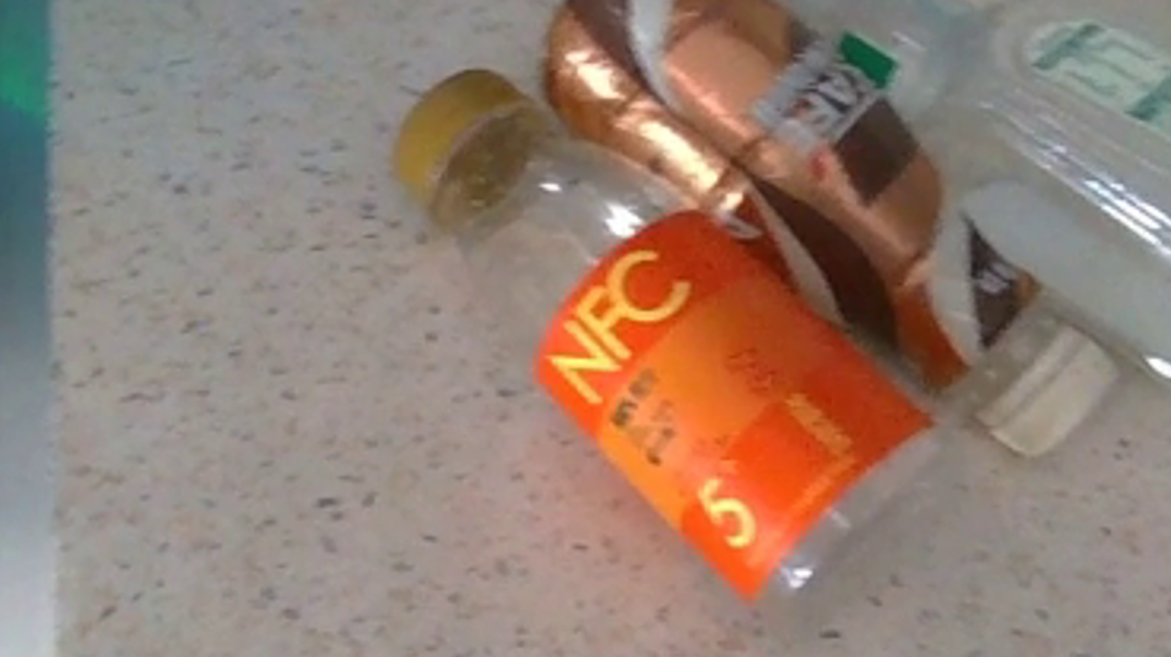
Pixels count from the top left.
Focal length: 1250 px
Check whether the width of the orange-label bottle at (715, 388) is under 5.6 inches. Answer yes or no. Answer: Yes.
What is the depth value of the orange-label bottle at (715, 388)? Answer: 10.4 inches.
